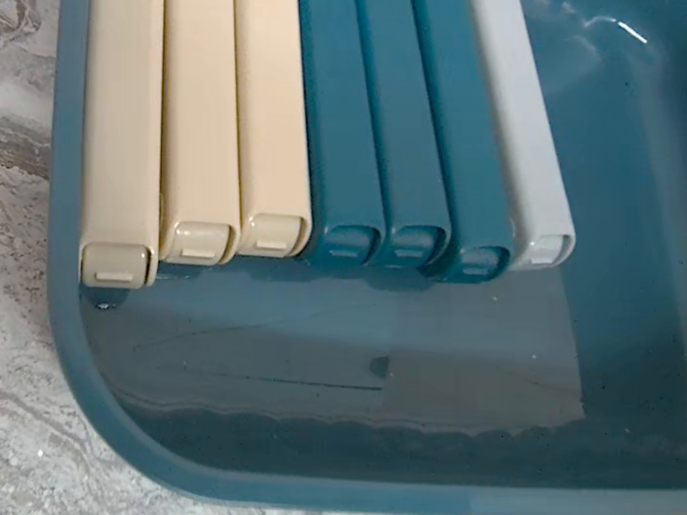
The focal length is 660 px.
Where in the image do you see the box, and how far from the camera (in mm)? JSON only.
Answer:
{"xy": [655, 221], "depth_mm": 378}

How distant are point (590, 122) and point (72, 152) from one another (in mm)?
285

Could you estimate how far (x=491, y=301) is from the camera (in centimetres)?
31.4

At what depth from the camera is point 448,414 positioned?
11.45 inches

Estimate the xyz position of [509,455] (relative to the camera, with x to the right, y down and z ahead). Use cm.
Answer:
(6.0, 7.3, 29.8)

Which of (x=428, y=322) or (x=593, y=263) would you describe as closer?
(x=428, y=322)

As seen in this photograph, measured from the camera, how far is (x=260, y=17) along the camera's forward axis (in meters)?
0.24

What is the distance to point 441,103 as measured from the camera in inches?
10.86

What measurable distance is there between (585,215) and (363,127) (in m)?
0.14

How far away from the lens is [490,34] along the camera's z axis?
0.963 ft

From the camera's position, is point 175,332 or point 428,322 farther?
point 428,322

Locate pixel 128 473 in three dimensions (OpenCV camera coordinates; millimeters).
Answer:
(-73, 69, 217)

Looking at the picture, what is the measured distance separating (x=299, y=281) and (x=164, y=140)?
0.08 m

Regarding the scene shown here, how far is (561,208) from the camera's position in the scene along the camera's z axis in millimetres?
289

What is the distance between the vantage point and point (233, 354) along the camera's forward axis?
0.24 meters

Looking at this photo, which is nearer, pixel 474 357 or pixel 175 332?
pixel 175 332

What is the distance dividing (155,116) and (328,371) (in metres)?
0.11

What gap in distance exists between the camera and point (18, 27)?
0.727 ft
